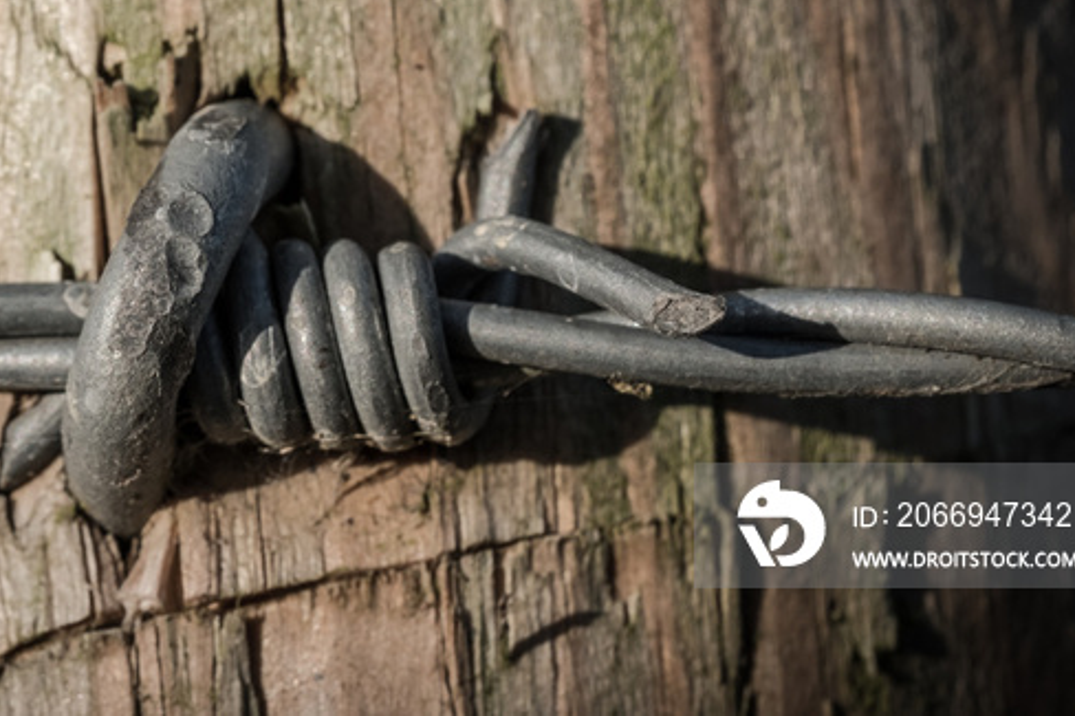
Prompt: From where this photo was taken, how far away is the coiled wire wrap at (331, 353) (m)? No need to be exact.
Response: 0.06 m.

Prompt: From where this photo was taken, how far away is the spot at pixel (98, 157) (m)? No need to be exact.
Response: 0.07 m.

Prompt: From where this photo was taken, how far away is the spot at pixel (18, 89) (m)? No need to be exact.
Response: 0.07 m.

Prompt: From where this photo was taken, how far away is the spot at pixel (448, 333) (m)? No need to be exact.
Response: 0.06 m.

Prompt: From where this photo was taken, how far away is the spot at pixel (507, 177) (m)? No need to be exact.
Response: 0.07 m.

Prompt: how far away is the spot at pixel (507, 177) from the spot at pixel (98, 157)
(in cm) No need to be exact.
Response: 2 cm.

